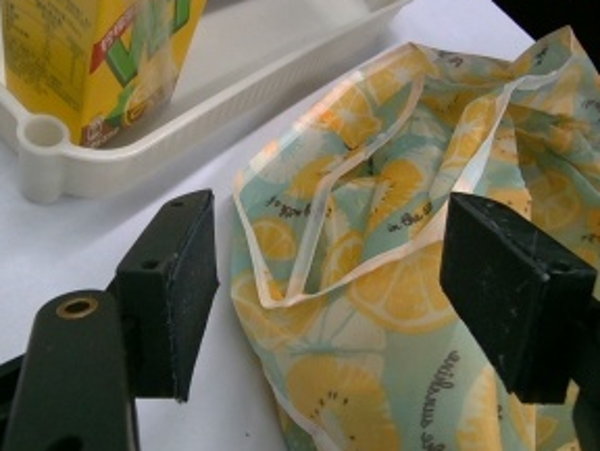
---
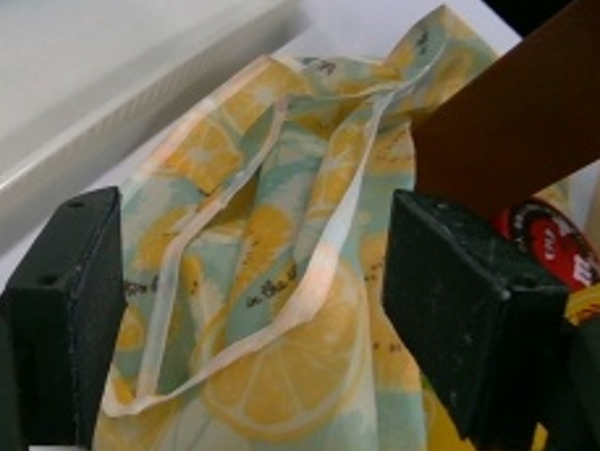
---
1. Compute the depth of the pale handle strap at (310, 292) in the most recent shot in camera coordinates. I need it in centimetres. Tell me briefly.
Around 14.3 cm.
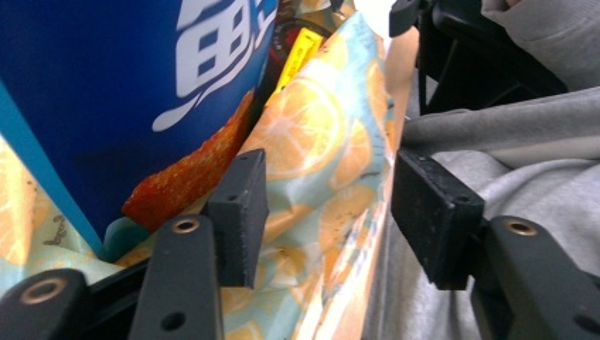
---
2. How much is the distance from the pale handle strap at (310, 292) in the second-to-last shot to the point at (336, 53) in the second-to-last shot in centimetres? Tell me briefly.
Approximately 27.3 cm.
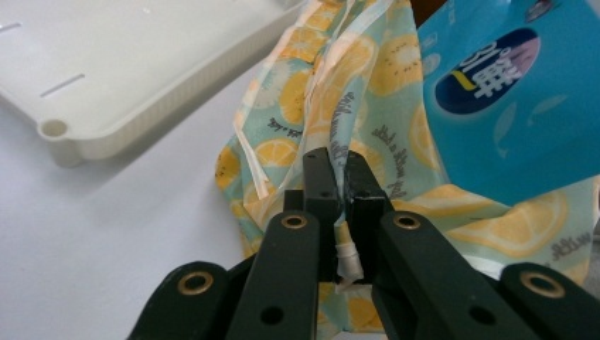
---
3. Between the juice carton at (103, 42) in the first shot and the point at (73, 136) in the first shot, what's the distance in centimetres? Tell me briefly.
Best guess: 4.7 cm.
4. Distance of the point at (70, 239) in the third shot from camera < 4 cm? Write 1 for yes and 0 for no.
0
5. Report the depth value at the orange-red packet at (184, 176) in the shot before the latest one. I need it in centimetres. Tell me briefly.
Depth: 11.2 cm.
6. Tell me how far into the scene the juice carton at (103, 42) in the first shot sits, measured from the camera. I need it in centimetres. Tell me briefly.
14.5 cm.
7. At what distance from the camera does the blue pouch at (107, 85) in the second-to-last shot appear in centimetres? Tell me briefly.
5.6 cm, roughly.
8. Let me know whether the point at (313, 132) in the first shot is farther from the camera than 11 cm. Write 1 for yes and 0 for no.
1
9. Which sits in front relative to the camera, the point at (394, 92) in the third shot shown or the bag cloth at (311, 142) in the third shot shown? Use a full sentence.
The bag cloth at (311, 142) in the third shot shown is the nearer one.
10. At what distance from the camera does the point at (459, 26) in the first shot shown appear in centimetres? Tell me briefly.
Around 44.9 cm.
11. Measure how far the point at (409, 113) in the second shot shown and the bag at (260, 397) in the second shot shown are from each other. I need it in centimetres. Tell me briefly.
approx 15.3 cm
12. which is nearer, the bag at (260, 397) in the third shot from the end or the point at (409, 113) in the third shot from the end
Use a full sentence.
It looks like the bag at (260, 397) in the third shot from the end is nearer.
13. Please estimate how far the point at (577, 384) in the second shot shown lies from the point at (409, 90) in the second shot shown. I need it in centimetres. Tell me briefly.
They're about 18.8 cm apart.
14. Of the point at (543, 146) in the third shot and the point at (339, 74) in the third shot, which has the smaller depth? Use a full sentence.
Pretty sure it's the point at (339, 74) in the third shot.
